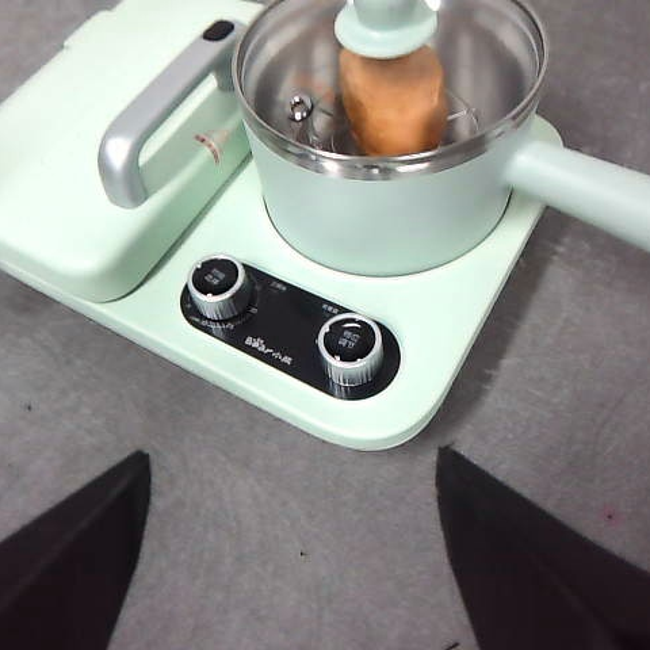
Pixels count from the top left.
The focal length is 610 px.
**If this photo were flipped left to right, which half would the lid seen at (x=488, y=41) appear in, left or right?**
left

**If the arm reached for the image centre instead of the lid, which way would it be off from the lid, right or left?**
left

